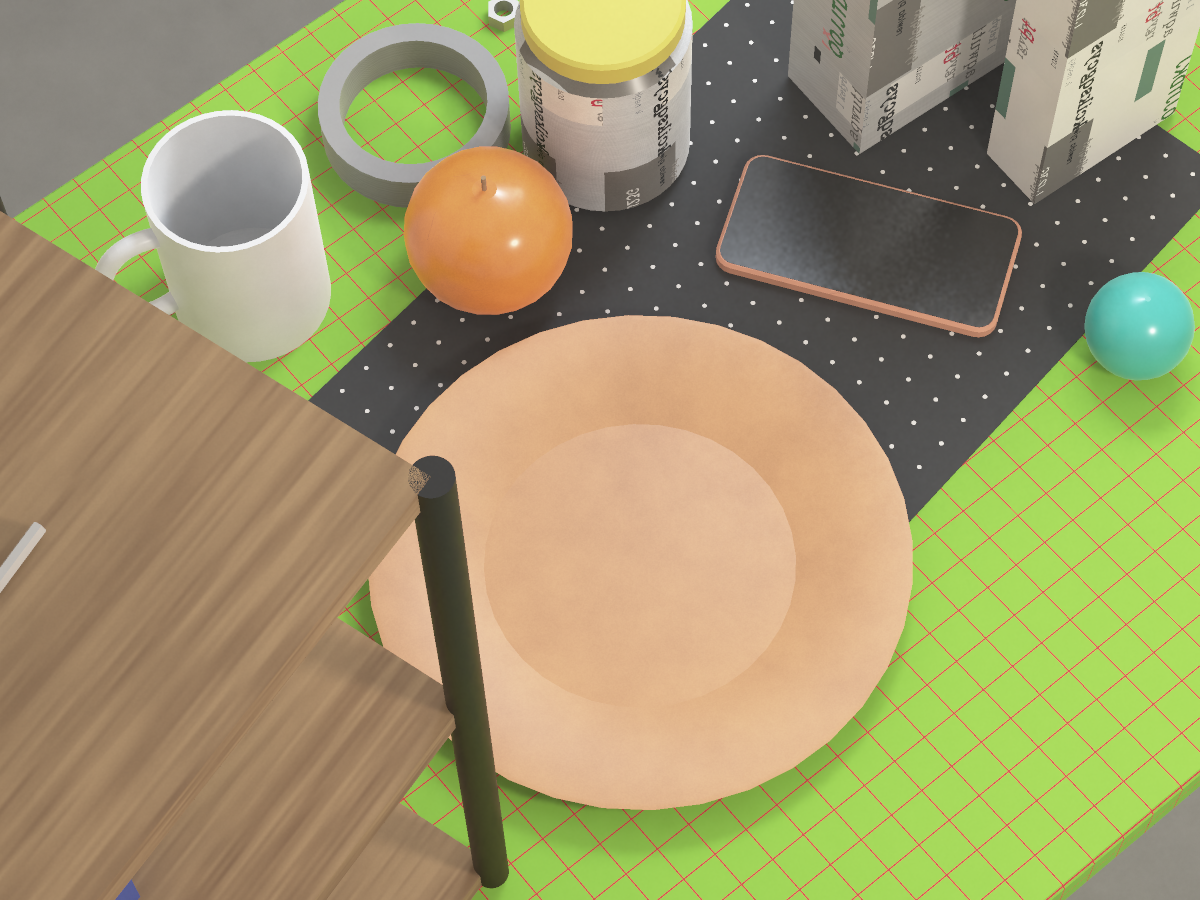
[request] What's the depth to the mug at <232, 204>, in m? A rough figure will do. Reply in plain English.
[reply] Measured from the camera, the mug at <232, 204> is 1.4 meters away.
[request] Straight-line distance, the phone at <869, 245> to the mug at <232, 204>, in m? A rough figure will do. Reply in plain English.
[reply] The direct distance between the phone at <869, 245> and the mug at <232, 204> works out to 0.3 meters.
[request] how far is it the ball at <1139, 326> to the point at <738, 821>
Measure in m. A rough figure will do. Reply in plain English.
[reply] The direct distance between the ball at <1139, 326> and the point at <738, 821> works out to 0.3 meters.
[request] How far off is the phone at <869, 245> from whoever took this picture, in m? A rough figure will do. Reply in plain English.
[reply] The phone at <869, 245> has a depth from the camera of 1.4 meters.
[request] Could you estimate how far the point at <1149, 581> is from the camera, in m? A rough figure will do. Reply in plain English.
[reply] From the lens, the point at <1149, 581> is about 1.3 meters away.
